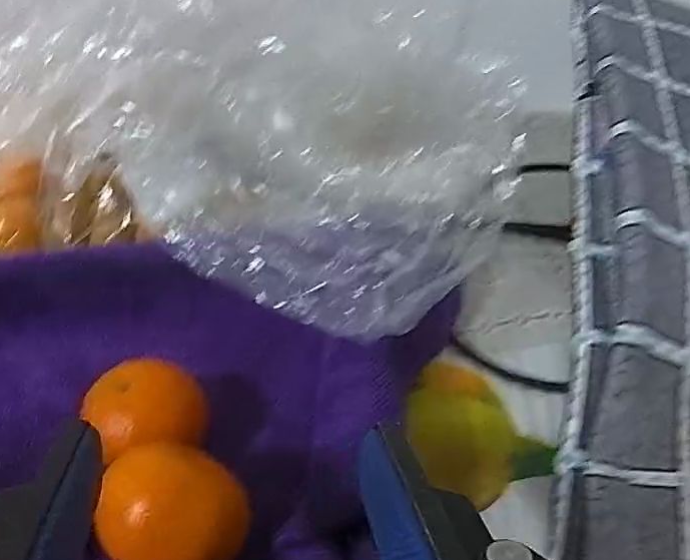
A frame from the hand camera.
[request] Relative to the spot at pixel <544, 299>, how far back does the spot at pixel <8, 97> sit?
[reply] 68 millimeters.
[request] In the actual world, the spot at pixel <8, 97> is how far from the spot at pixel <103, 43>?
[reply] 78 millimeters.
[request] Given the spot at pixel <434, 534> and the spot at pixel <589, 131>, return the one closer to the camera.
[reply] The spot at pixel <434, 534>.
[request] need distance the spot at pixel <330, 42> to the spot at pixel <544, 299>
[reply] 134 millimeters.
